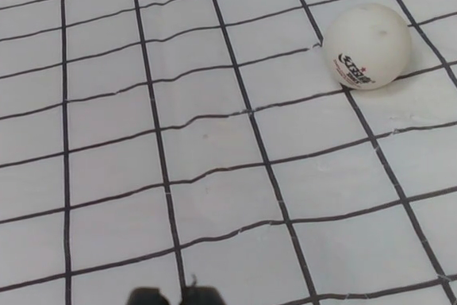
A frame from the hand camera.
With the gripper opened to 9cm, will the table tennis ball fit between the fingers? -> yes
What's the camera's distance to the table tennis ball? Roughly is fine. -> Maybe 32cm.
